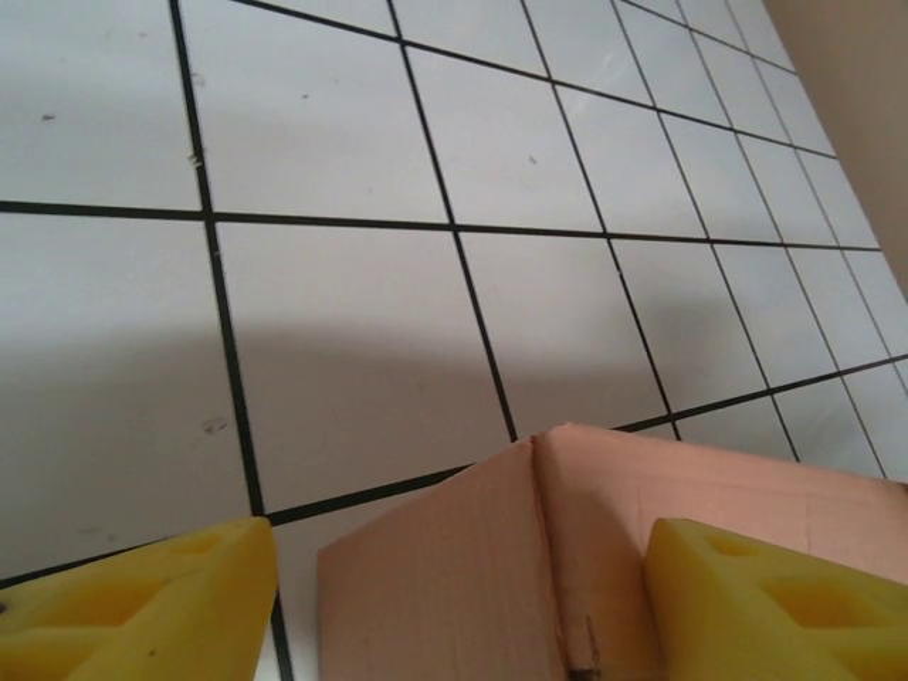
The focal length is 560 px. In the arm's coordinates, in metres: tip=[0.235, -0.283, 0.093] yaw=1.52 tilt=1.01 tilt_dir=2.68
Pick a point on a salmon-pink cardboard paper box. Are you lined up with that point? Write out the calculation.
Salmon-pink cardboard paper box: at (502, 575)
Where the gripper would land if lowered vertically: (459, 548)
Offset right in the image ≈ 0.002 m
Offset up in the image ≈ -0.005 m
Image right, in the arm's axes = (cos(yaw), sin(yaw)) = (cos(1.52), sin(1.52)) = (0.051, 0.999)
Image up, in the arm's axes = (-sin(yaw), cos(yaw)) = (-0.999, 0.051)
Move = offset right · image right + offset up · image up = 0.002 · (0.051, 0.999) + (-0.005) · (-0.999, 0.051) = (0.005, 0.002) m
New position = tip + move = (0.235, -0.283) + (0.005, 0.002) = (0.240, -0.281) m
Length of the move = √(0.005² + 0.002²) = 0.005 m
Lined up (within 0.02 m)? 0.005 < 0.02, so yes
